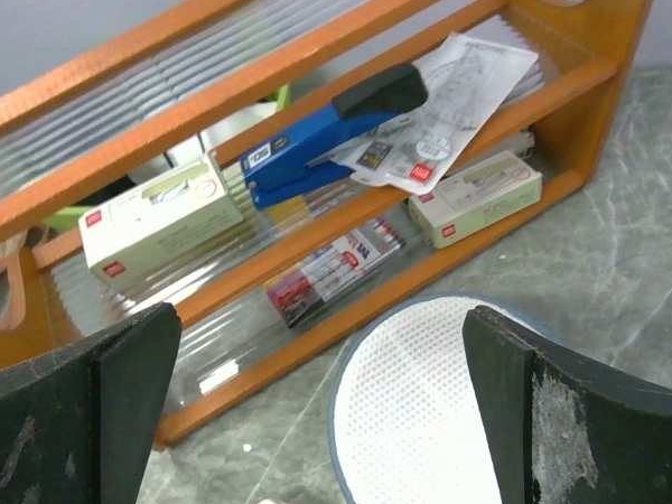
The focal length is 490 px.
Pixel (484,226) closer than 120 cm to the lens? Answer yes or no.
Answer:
Yes
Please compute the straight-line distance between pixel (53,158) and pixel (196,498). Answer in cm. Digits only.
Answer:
31.4
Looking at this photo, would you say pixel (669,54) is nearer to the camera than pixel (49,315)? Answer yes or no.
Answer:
No
